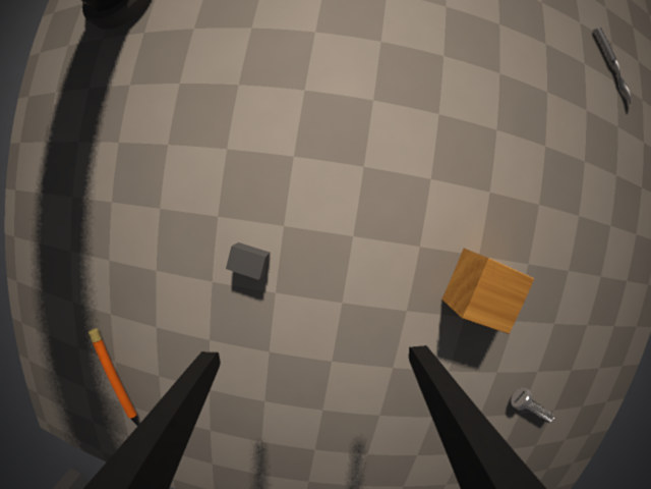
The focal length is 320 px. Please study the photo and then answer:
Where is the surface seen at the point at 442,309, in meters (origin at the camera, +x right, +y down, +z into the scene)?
(0.099, 0.054, 0.257)

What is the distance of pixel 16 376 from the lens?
1356 millimetres

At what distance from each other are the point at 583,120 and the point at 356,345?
1.012ft

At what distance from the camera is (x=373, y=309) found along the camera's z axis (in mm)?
257

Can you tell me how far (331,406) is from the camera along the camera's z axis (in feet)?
0.891

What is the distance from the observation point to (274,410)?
273 millimetres

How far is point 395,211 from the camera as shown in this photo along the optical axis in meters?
0.246

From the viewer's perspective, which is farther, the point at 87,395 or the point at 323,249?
the point at 87,395

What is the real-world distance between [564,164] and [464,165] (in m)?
0.110

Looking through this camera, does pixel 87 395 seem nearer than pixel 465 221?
No

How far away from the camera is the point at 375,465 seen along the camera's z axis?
0.929ft

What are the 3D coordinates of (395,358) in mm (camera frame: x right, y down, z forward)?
(60, 98, 264)

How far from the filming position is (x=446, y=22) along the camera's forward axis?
221mm

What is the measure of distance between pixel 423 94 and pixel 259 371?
271 mm

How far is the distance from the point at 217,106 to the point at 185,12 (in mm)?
106

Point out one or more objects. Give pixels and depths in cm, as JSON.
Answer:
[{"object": "cube", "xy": [486, 291], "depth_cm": 20.7}, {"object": "block", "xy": [247, 260], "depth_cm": 23.2}, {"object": "bolt", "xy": [526, 401], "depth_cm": 24.8}, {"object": "marker", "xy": [113, 375], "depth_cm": 26.2}]

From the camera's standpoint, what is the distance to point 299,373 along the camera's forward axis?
266 mm
